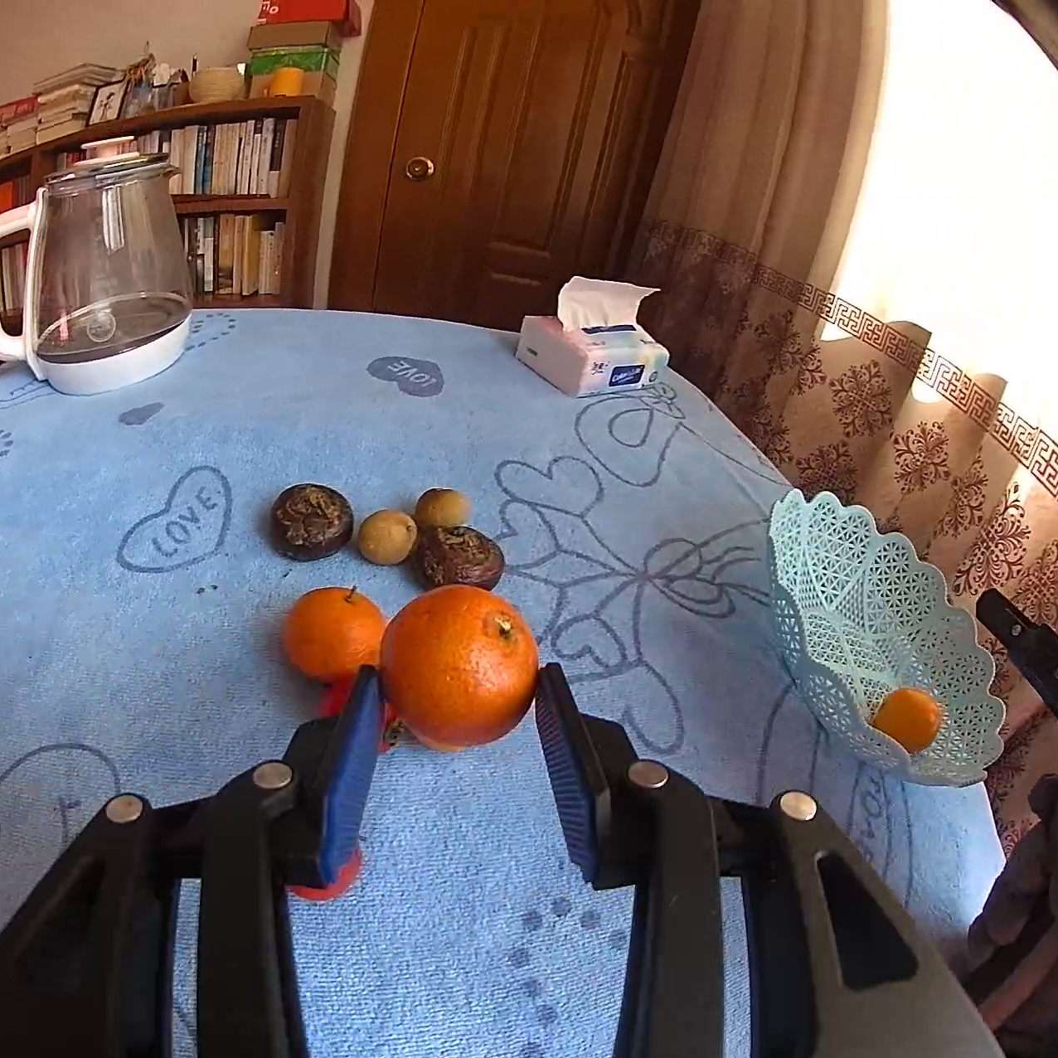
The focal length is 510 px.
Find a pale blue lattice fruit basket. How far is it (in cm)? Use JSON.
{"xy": [868, 623], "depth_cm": 27.2}
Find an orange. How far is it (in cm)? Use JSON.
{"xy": [458, 652], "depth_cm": 10.7}
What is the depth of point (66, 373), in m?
0.295
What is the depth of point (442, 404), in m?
0.370
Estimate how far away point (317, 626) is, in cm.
17.6
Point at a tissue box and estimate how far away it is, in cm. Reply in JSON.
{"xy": [610, 357], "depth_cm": 41.9}
